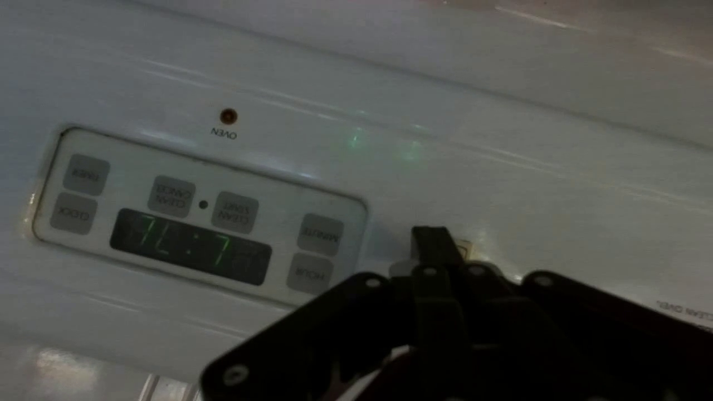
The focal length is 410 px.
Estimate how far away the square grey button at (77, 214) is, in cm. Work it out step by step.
True size ≈ 1.8 cm
Endpoints: (54, 208), (93, 219)
Apparent size = √((93 − 54)² + (219 − 208)²) = 41 px
Distance from the camera = focal length × true size ÷ apparent size = 410 × 1.8 ÷ 41 = 18.0 cm
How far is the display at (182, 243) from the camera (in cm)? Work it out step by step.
True size ≈ 7.1 cm
Endpoints: (114, 226), (267, 266)
Apparent size = √((267 − 114)² + (266 − 226)²) = 158 px
Distance from the camera = focal length × true size ÷ apparent size = 410 × 7.1 ÷ 158 = 18.4 cm
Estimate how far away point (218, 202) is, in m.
0.18
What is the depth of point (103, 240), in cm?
18.2
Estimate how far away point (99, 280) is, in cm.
18.0
